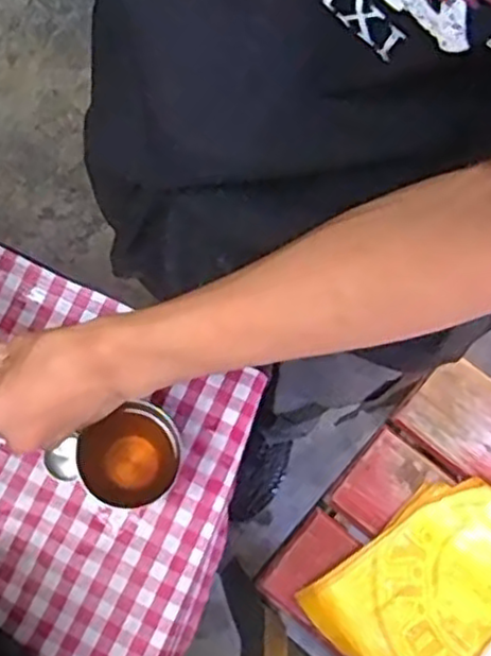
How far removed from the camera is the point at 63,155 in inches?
53.73

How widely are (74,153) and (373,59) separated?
113.3cm

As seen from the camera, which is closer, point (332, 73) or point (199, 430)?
point (332, 73)

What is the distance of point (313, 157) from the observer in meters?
0.372

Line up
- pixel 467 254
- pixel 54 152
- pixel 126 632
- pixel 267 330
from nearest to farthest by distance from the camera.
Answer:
pixel 467 254, pixel 267 330, pixel 126 632, pixel 54 152

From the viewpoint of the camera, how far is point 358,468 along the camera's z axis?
34.43 inches

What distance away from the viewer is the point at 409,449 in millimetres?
884

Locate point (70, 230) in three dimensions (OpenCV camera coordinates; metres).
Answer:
(-0.324, -0.178, 1.337)

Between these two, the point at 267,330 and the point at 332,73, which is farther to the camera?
the point at 267,330

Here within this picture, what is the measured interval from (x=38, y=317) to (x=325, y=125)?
0.343 meters

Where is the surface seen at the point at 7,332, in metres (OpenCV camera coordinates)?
(-0.203, 0.004, 0.608)

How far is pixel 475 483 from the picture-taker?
838 mm

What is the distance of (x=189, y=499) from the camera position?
0.589 metres

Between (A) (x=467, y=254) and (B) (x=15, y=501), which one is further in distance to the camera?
(B) (x=15, y=501)

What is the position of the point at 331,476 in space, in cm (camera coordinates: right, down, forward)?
(14.1, 25.2, 127.5)

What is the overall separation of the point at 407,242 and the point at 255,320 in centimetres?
8.1

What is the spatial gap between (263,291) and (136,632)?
0.329m

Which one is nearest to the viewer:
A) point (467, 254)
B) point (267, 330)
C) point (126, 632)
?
point (467, 254)

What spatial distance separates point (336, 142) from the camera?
1.187ft

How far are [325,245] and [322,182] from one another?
1.45 inches

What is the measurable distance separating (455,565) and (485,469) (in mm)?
117

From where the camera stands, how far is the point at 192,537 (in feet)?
1.906

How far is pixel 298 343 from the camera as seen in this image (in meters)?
0.371
